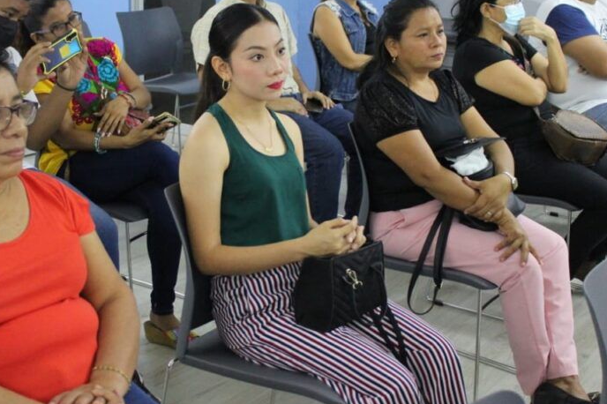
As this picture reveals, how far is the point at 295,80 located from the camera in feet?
14.6

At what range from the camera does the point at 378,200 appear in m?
2.82

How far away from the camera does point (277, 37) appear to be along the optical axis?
239cm

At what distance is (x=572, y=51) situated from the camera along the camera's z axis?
4.12 m

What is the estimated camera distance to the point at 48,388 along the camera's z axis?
1.65 metres

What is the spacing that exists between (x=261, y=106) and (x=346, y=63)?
6.53ft

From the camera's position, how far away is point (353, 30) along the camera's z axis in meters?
4.42

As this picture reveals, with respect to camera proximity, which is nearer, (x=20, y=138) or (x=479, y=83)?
(x=20, y=138)

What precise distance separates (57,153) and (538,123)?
1766mm

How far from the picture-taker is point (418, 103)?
2.79 meters

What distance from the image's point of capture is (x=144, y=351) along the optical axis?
3.04 m

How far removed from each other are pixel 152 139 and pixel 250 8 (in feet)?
2.57

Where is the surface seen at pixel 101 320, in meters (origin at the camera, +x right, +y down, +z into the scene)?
(-0.41, 0.24, 1.83)

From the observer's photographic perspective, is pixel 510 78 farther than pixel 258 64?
Yes

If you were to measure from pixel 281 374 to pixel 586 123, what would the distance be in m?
1.93

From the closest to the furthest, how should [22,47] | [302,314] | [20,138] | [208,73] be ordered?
[20,138] < [302,314] < [208,73] < [22,47]

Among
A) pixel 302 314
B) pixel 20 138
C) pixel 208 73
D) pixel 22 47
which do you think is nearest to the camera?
pixel 20 138

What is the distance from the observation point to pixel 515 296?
103 inches

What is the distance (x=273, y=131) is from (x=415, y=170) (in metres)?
0.53

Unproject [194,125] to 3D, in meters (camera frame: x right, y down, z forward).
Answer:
(-0.28, -0.19, 2.29)

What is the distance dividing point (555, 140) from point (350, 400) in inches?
67.2

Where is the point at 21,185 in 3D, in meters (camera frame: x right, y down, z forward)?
(-0.56, -0.03, 1.78)

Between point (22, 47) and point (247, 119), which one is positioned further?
point (22, 47)
